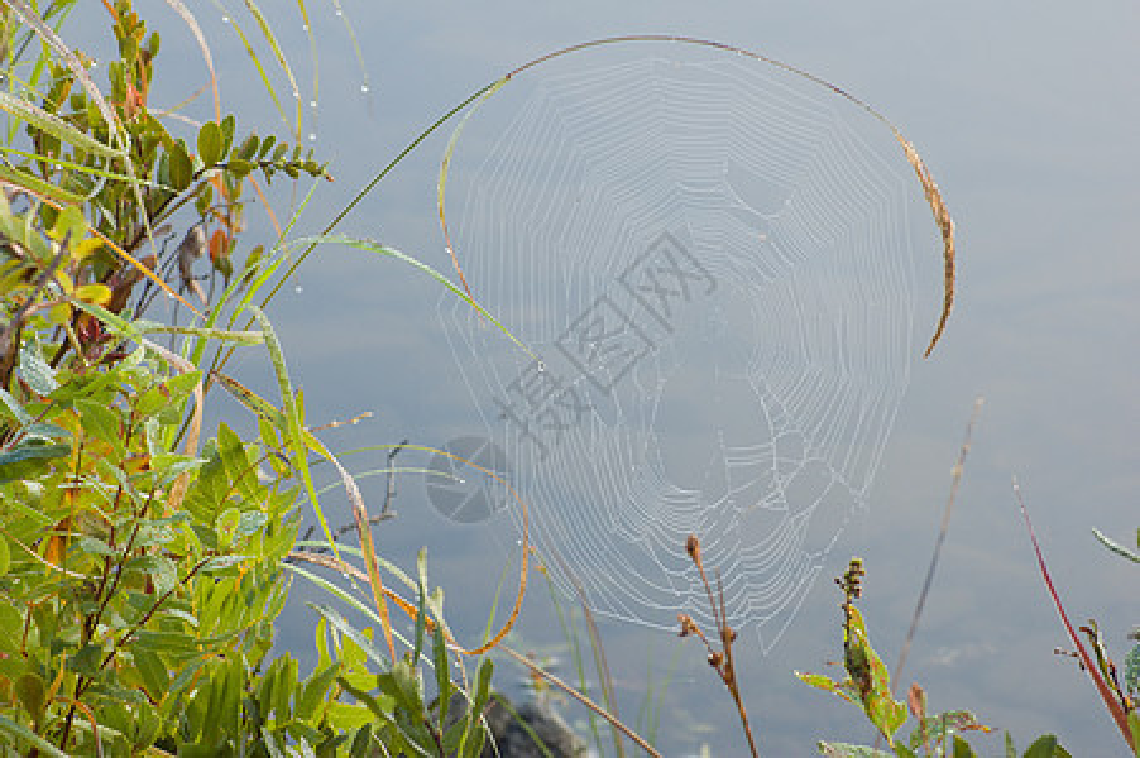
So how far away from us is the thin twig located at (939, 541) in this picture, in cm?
100.6 centimetres
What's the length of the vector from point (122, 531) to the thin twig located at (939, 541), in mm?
476 millimetres
